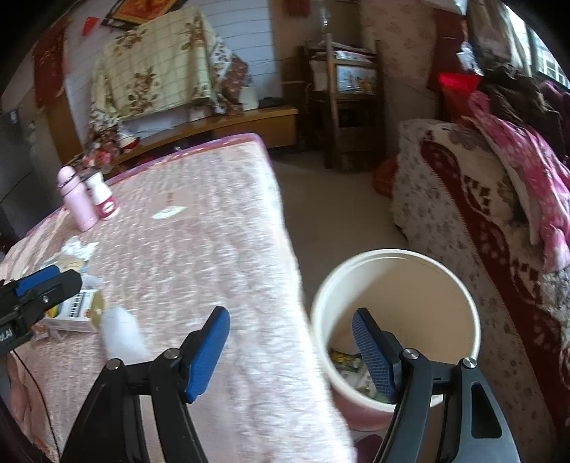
Input: Give me the range from the camera to the surface at (266, 259).
Output: Looks like 24.7 cm.
Input: Estimate the extra distance from the camera to the surface at (173, 146) compared with the surface at (309, 376).
Output: Just about 106.3 cm.
Input: Tell me if the surface at (169, 210) is beyond 50 cm from the camera. Reply YES or NO.
Output: NO.
